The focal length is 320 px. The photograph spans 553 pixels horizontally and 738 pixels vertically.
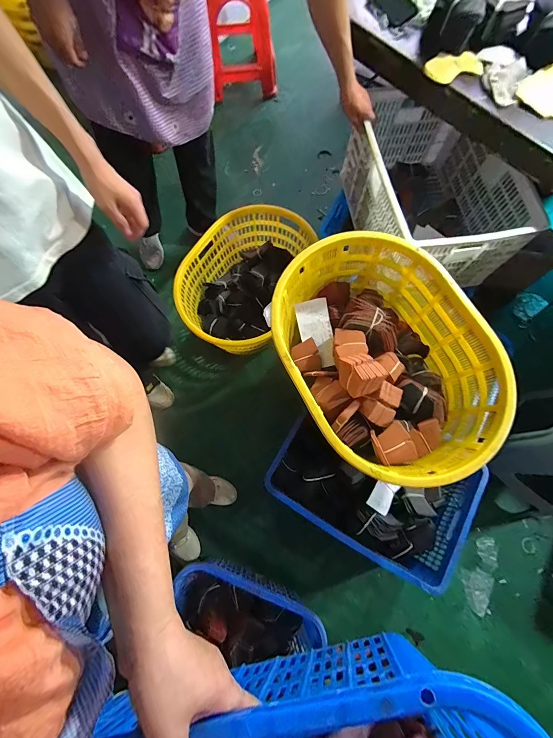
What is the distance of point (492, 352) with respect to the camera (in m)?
0.77

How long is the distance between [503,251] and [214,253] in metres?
1.01

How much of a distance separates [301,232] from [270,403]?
2.390 feet

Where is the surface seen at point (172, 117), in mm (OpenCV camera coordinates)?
(-315, -764, 982)

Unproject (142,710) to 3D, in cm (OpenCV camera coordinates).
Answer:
(-9.8, 24.9, 23.5)

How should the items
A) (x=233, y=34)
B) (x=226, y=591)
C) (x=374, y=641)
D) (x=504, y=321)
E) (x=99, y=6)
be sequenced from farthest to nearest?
(x=233, y=34) → (x=504, y=321) → (x=226, y=591) → (x=99, y=6) → (x=374, y=641)

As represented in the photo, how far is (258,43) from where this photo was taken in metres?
1.60

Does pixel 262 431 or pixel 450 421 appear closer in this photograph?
pixel 450 421

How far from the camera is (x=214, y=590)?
1055 millimetres

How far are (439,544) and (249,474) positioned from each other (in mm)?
677

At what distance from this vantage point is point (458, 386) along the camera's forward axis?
2.931 ft

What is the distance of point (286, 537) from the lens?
123.4 cm

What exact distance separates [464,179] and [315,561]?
1485 mm

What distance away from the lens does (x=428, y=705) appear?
235mm

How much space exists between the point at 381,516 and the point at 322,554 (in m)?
0.35

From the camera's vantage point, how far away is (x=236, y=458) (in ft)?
4.19

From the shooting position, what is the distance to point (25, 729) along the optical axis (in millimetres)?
182

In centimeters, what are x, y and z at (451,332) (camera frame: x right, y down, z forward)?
(46.2, -9.8, 85.4)

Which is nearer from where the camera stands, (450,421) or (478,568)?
(450,421)

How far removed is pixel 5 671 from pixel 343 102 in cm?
126.6

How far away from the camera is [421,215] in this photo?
1.19 metres

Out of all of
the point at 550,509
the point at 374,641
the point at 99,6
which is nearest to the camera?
the point at 374,641

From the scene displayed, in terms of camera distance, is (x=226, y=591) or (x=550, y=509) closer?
(x=226, y=591)
